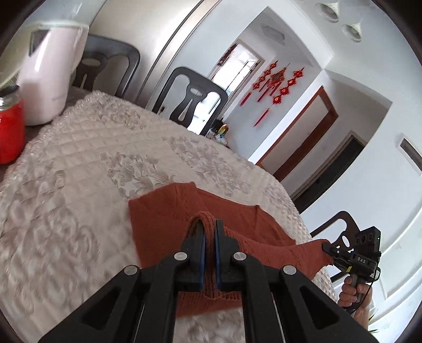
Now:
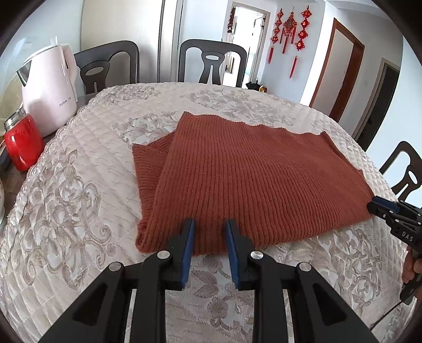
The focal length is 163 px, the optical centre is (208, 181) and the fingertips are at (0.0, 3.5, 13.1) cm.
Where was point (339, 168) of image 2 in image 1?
[277, 242]
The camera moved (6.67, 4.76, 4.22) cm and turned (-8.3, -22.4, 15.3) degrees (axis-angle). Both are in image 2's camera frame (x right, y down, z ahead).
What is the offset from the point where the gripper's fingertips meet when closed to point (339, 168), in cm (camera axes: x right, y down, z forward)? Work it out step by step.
Same point in image 1: (277, 242)
Lens distortion: too large to triangulate
Depth ≈ 19.2 cm
Right of the camera ≈ 20.3 cm
Down from the camera ≈ -2.0 cm
From the fingertips = (right, down, depth) - fingertips = (20.3, -2.0, 19.2) - (0.0, 3.5, 13.1) = (20.3, -5.5, 6.1) cm
Between the fingers? no
